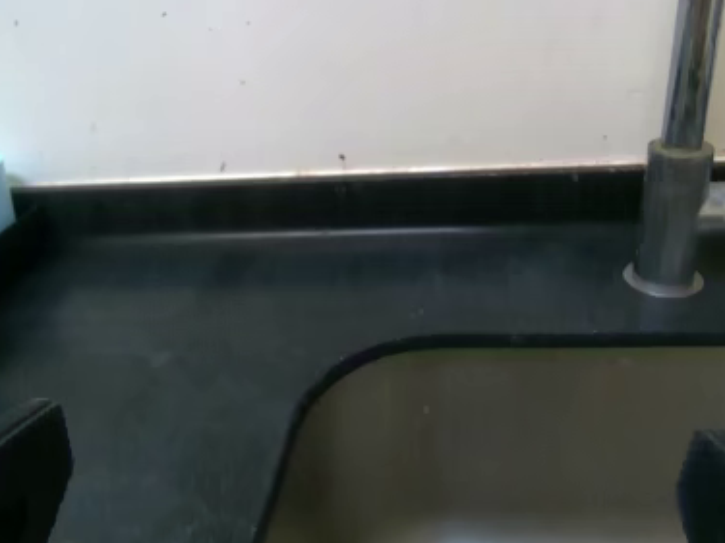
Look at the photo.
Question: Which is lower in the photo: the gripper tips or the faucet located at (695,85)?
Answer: the gripper tips

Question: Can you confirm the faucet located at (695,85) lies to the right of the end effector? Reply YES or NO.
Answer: YES

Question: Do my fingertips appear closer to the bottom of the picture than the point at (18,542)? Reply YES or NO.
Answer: NO

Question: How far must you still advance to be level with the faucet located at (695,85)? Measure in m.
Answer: 0.277m

